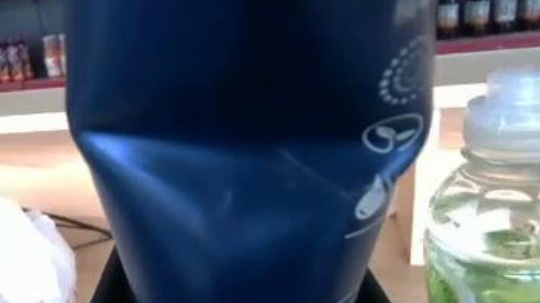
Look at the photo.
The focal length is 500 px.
the depth at the spot at pixel (506, 22) in centimetres? No need to be exact.
approximately 179 cm
Depth of the spot at pixel (90, 223) from the viewer in centimetres? No need to be exact.
approximately 63 cm
Please give distance of the spot at pixel (90, 223) from the spot at pixel (82, 183). Use centimetres. No need to be exact.
approximately 5 cm
Which sits further from the lens, the spot at pixel (411, 282) or the spot at pixel (320, 229)?
the spot at pixel (411, 282)
Estimate depth: the spot at pixel (536, 220). Use centimetres. No need to be exact.
approximately 22 cm
How far is the spot at pixel (82, 183) from me, looking through this camera in centimetres? No need to be exact.
approximately 63 cm
